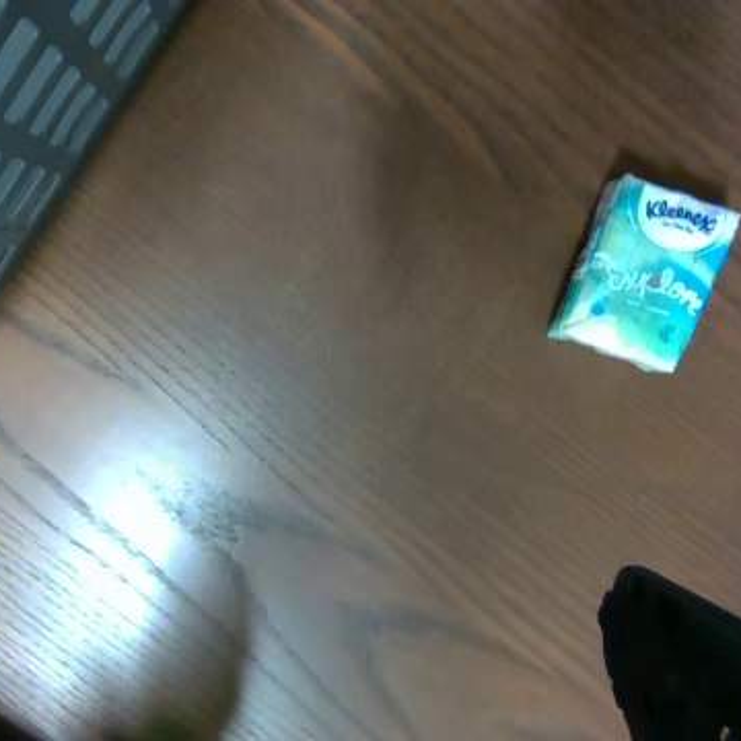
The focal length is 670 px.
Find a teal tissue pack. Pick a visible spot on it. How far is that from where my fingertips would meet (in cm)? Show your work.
Where the fingertips would meet: at (266, 609), depth ≈ 9.5 cm
Teal tissue pack: at (663, 233), depth ≈ 28.0 cm
Forward = object depth − fingertip depth = 28.0 − 9.5 = 18.5 cm
Right of the fingertips ≈ 16.6 cm
Down from the fingertips ≈ -9.2 cm
Total distance = √(forward² + right² + down²) = √(18.5² + 16.6² + (-9.2)²) = 26.5 cm
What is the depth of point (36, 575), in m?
0.347
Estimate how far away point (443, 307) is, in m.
0.319
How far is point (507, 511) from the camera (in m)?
0.327
